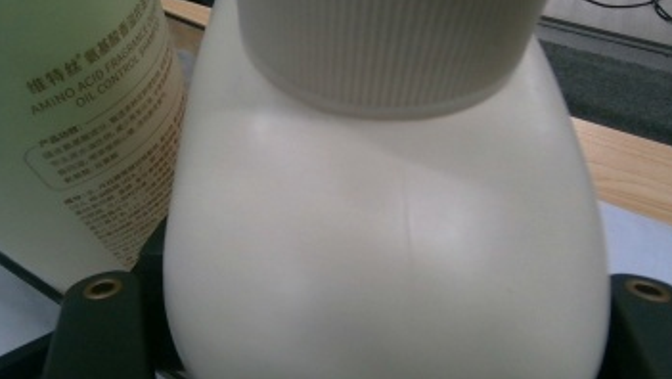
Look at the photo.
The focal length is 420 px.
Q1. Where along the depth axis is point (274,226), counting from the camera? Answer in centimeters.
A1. About 6.2 cm.

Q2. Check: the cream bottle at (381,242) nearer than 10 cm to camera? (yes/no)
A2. yes

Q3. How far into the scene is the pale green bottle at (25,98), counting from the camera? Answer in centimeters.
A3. Roughly 7.5 cm from the viewpoint.

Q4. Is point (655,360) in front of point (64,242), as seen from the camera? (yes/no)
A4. yes

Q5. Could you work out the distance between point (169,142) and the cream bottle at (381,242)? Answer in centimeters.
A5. They're about 7.9 cm apart.

